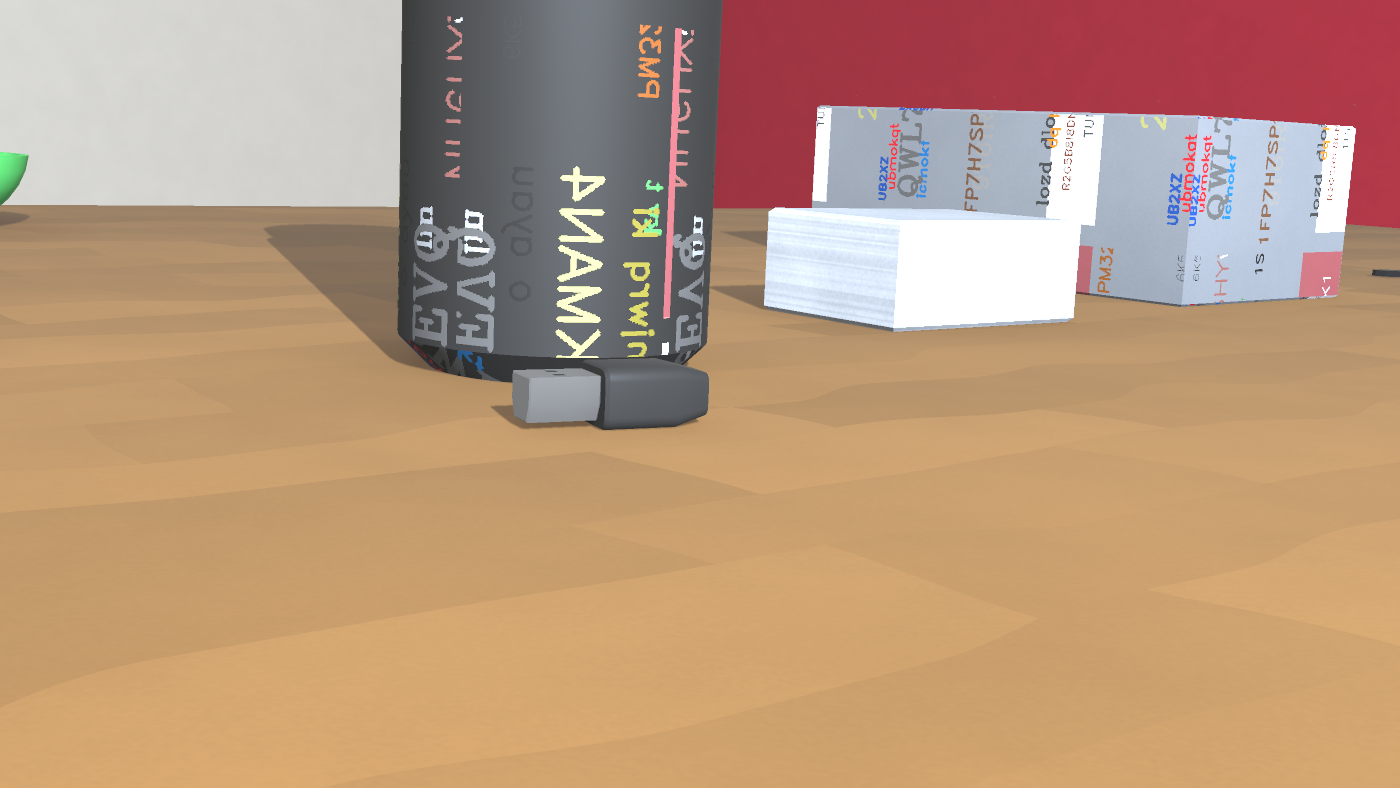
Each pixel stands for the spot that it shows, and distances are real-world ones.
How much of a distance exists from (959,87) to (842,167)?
3023 mm

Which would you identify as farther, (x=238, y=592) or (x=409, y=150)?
(x=409, y=150)

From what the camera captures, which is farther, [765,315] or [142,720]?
[765,315]

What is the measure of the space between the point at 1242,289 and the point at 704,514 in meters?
0.367

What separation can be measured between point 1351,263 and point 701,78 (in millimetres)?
540

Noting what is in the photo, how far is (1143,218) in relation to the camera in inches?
20.06

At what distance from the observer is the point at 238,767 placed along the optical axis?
119 millimetres

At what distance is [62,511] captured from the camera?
19.1 cm

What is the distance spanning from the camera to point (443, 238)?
29.5 cm

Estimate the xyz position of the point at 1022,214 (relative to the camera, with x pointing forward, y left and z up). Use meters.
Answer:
(0.545, -0.108, 0.060)

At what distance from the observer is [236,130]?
325.2cm

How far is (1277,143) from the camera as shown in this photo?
0.523 metres

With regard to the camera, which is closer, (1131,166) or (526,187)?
(526,187)

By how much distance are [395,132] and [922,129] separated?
3049 millimetres

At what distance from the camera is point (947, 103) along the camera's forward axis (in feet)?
11.670

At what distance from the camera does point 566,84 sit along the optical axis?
284 millimetres

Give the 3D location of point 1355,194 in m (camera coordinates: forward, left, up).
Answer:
(2.898, -1.169, 0.356)
